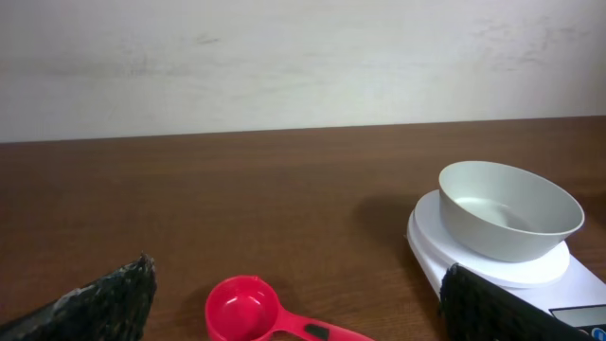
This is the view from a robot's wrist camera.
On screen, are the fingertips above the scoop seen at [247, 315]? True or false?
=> true
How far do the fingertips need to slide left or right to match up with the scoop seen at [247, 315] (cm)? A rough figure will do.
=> left by 5
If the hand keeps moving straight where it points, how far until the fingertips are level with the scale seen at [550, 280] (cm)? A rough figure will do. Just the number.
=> 13
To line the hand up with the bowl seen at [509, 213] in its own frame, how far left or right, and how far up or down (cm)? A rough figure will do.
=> right by 22; down by 11
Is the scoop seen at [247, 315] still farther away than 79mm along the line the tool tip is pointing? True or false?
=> true
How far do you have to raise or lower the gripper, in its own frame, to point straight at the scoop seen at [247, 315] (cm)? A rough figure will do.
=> down by 16
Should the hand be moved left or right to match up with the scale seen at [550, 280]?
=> right
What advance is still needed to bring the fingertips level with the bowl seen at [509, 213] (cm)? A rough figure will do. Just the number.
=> 21
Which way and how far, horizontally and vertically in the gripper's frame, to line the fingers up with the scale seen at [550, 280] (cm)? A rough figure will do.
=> right by 22; down by 14
